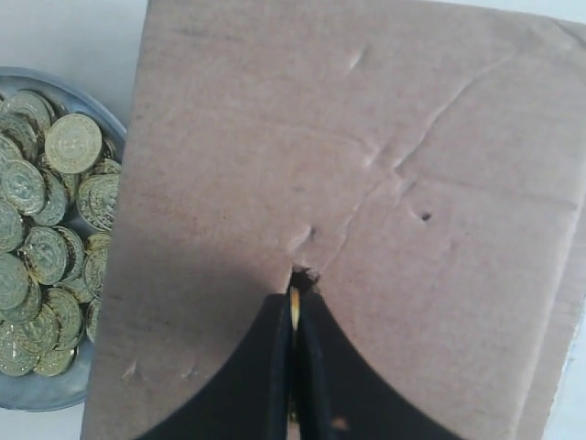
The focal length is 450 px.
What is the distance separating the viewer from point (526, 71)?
0.386ft

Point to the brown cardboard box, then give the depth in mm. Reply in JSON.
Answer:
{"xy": [366, 165], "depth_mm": 128}

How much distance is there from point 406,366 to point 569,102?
8.3 centimetres

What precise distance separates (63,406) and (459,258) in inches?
10.03

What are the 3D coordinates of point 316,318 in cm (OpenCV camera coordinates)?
(0.6, 2.6, 10.1)

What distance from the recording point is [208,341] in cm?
14.3

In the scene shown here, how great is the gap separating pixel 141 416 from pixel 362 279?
8.8 centimetres

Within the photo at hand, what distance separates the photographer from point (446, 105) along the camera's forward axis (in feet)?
0.401

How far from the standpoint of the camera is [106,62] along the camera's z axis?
262 mm

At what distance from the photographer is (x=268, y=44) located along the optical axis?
0.131 meters

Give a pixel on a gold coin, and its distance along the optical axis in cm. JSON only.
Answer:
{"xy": [295, 309], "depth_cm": 10.6}

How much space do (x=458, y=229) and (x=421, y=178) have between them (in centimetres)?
1.7

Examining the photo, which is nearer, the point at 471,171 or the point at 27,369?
the point at 471,171

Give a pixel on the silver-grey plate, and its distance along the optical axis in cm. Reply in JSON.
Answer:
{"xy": [55, 390], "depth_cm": 27.6}

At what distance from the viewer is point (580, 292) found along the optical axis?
0.475ft

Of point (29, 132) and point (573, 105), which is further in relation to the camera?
point (29, 132)

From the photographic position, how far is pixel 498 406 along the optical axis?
12.7 cm

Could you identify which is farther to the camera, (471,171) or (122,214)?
(122,214)

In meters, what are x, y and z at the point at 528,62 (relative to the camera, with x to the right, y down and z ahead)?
(0.061, -0.036, 0.117)

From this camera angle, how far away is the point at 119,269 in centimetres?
14.8
